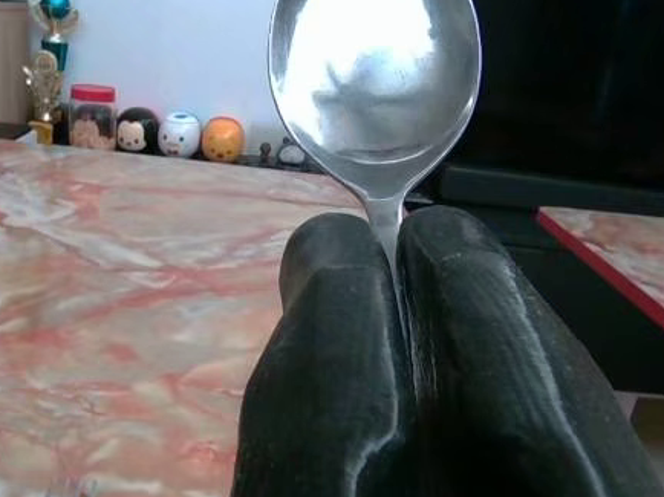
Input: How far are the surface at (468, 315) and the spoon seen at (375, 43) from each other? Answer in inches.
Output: approximately 2.6 inches
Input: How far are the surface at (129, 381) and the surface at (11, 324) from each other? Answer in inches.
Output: approximately 4.1 inches
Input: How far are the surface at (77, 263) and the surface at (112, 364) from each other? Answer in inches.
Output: approximately 6.1 inches
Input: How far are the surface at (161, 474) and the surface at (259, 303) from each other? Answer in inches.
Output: approximately 7.8 inches
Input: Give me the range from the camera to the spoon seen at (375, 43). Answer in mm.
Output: approximately 114 millimeters
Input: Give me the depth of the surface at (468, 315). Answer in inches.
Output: approximately 2.6 inches
